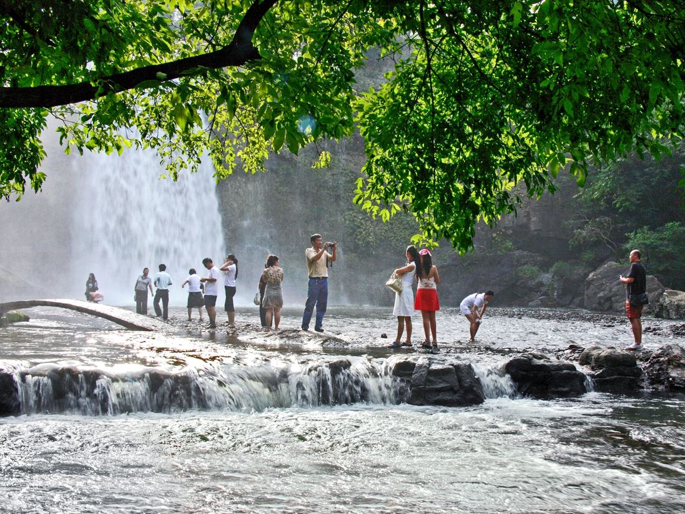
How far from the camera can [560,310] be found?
28608 millimetres

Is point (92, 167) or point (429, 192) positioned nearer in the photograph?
point (429, 192)

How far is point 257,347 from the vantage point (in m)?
11.3

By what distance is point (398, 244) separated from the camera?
137ft

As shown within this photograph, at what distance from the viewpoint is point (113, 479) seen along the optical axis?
5239 mm

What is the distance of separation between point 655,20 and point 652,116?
138 centimetres

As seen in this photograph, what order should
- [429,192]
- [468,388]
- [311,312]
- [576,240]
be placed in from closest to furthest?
[429,192], [468,388], [311,312], [576,240]

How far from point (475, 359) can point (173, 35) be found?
6890 mm

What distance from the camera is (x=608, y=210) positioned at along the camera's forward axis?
3794cm

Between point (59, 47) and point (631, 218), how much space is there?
37007 millimetres

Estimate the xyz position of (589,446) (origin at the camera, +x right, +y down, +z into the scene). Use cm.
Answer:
(260, 199, 640)

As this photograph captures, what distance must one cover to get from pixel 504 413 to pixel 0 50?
735cm

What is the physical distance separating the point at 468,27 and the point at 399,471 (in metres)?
4.17

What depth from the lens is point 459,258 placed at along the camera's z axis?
38.0m

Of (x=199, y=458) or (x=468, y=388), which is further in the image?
(x=468, y=388)

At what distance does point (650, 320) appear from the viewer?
2282cm

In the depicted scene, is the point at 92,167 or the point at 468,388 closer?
the point at 468,388

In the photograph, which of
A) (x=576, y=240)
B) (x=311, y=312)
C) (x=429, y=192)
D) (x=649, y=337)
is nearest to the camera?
(x=429, y=192)

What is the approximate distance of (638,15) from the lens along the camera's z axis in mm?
4787

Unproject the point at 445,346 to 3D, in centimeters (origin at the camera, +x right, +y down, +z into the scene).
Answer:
(209, 182, 1244)

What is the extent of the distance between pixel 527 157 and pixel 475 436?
3.16 meters

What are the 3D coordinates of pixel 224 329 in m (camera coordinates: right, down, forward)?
(-2.79, 1.72, 14.72)

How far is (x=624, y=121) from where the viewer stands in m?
4.94
